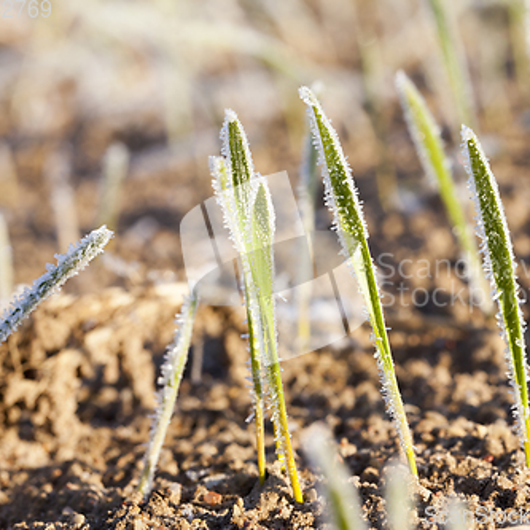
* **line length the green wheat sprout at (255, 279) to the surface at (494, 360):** 9.8 cm
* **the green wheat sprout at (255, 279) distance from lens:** 16.7 cm
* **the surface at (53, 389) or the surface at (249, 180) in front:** the surface at (249, 180)
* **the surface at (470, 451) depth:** 19.1 cm
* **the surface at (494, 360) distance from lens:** 24.0 cm
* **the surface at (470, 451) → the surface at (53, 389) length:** 11.7 cm
